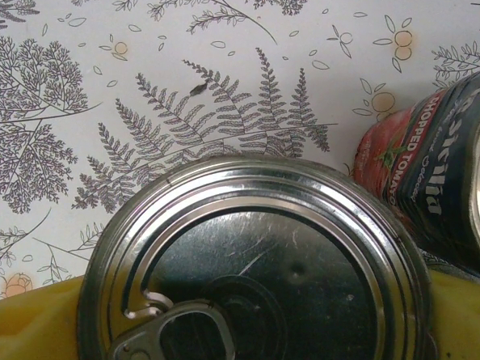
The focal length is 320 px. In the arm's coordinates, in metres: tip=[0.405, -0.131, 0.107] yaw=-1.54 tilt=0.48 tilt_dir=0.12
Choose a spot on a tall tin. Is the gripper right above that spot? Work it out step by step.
Tall tin: pixel (261, 268)
Going straight down, the gripper lands at: (253, 286)
Offset right in the picture ~ 0.002 m
Offset up in the picture ~ 0.010 m
Picture right, in the arm's axes = (cos(yaw), sin(yaw)) = (cos(-1.54), sin(-1.54)) = (0.031, -1.000)
Picture up, in the arm's axes = (-sin(yaw), cos(yaw)) = (1.000, 0.031)
Move = offset right * picture right + offset up * picture up = 0.002 * (0.031, -1.000) + 0.010 * (1.000, 0.031) = (0.010, -0.002) m
New position = tip + move = (0.405, -0.131) + (0.010, -0.002) = (0.415, -0.133) m
Length of the move = sqrt(0.010**2 + (-0.002)**2) = 0.010 m
Lined up (within 0.02 m)? 0.010 < 0.02, so yes
